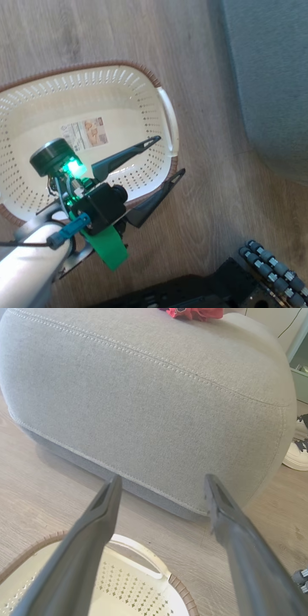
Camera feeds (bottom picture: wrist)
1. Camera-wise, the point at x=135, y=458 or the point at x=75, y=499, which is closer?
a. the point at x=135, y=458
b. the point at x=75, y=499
a
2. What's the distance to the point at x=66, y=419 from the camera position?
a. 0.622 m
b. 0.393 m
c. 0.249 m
b
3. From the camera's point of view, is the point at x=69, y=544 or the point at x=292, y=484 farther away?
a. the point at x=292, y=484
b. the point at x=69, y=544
a
